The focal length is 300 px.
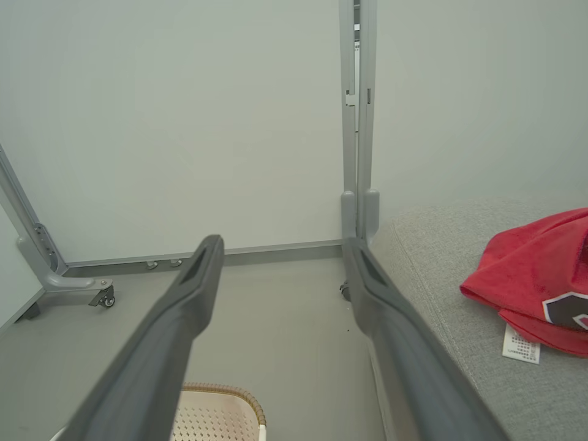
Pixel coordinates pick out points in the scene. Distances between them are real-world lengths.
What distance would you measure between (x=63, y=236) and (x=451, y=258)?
106.4cm

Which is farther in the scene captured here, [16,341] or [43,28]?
[16,341]

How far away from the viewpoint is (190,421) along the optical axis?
18.88 inches

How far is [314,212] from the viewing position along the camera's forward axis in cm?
89.0

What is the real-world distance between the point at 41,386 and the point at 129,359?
0.88m

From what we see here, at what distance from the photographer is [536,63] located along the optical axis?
0.71 metres

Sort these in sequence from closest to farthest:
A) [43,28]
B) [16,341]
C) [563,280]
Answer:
[563,280]
[43,28]
[16,341]

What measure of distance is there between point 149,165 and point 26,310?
53.3 cm

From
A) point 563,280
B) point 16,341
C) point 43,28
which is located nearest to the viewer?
point 563,280

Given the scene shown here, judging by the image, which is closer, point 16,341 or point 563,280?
point 563,280

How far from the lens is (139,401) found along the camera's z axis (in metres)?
0.06

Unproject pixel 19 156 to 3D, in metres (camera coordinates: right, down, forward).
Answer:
(-0.778, -0.182, 0.770)

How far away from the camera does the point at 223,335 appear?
2.405 ft

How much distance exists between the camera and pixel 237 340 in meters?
0.72

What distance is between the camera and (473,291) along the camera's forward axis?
289 millimetres

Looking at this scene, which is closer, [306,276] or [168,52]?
[168,52]

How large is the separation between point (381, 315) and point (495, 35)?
34.14 inches

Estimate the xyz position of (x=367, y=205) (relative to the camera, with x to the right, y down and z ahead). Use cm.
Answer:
(20.5, -4.2, 85.7)

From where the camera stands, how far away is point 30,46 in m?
0.65

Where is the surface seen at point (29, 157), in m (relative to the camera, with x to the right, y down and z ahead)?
(-0.748, -0.180, 0.771)

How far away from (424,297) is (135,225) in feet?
2.75

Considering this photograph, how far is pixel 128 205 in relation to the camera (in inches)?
33.69

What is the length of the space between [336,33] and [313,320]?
683mm
